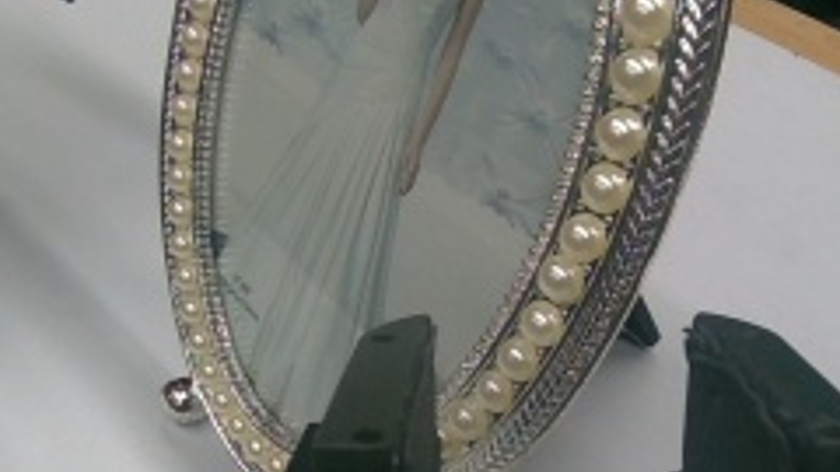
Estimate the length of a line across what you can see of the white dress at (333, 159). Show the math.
True span ≈ 8.8 cm
Opposite edges: (271, 407), (371, 11)
Span in pixels = √((371 − 271)² + (407 − 11)²) = 408 px
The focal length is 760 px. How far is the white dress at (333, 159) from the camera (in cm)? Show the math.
Distance from the camera = focal length × true span ÷ span in pixels = 760 × 8.8 ÷ 408 = 16.4 cm
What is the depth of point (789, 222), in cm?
28.7
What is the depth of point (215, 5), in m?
0.164
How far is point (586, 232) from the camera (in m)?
0.110
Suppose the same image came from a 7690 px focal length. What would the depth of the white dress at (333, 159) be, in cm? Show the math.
Distance from the camera = focal length × true span ÷ span in pixels = 7690 × 8.8 ÷ 408 = 165.9 cm
